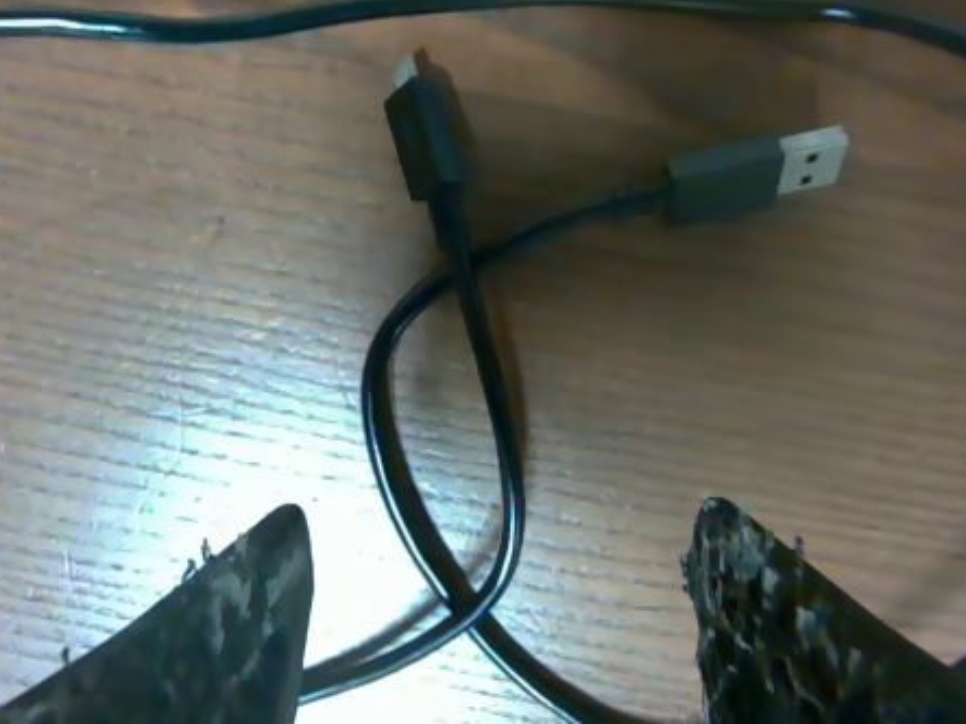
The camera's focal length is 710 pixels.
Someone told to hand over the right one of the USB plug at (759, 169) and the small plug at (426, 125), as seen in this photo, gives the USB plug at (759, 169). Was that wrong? no
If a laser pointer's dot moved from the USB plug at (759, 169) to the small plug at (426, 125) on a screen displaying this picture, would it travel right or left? left
